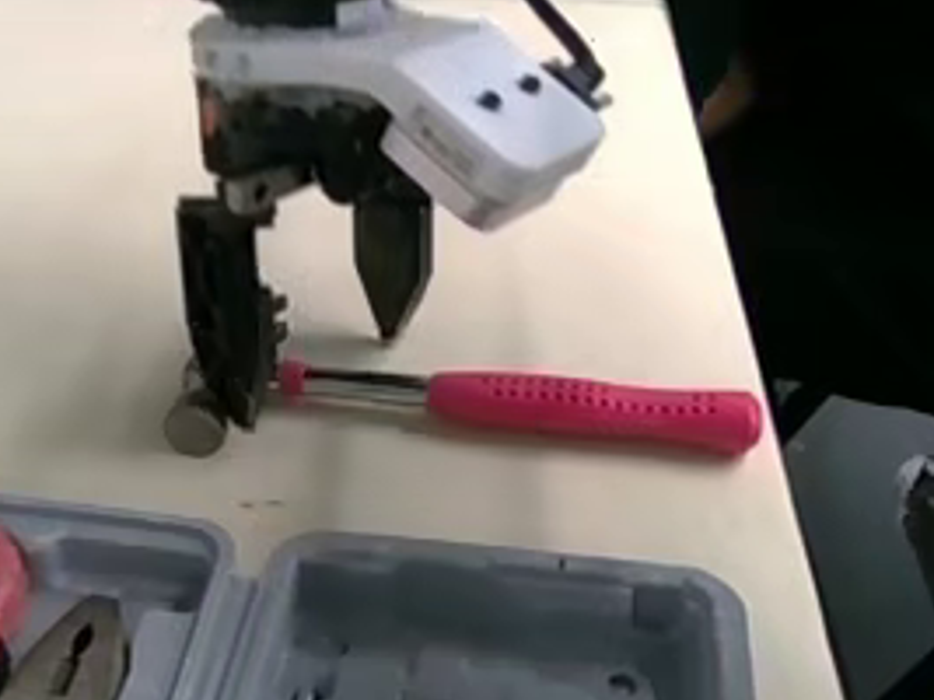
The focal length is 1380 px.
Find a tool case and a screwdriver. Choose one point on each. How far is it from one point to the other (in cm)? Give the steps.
Tool case: at (456, 659), depth ≈ 32.9 cm
Screwdriver: at (533, 404), depth ≈ 40.9 cm
Difference across the image ≈ 6.7 cm
Depth difference = 40.9 - 32.9 = 8.0 cm
Straight-line distance = √(difference across the image² + depth difference²) = √(6.7² + 8.0²) = 10.4 cm
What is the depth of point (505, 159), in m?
0.322
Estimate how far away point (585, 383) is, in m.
0.415
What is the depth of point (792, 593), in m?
0.359
